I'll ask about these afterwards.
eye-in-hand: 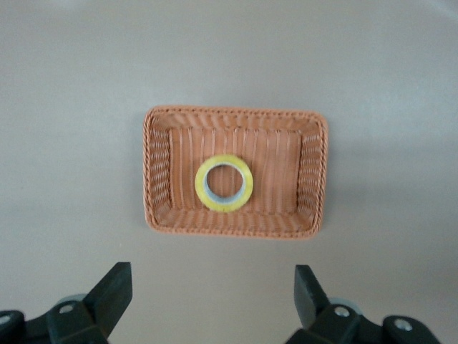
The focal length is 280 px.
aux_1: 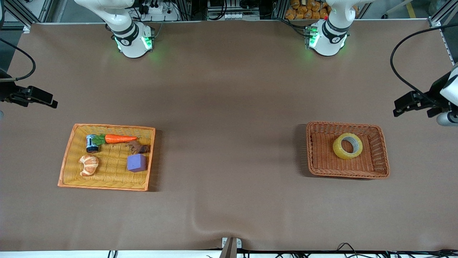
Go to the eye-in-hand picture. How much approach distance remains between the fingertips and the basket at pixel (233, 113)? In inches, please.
The basket at pixel (233, 113) lies ahead of the gripper tips, along the gripper axis, by 14.4 inches.
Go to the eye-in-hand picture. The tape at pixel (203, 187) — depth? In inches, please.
Measured from the camera, the tape at pixel (203, 187) is 21.5 inches away.
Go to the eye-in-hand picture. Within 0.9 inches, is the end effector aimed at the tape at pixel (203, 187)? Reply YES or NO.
NO
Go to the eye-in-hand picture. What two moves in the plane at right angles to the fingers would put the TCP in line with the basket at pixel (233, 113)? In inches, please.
Aiming the tool tip at the basket at pixel (233, 113) without moving forward requires 0.6 inches to the right and 5.8 inches up.
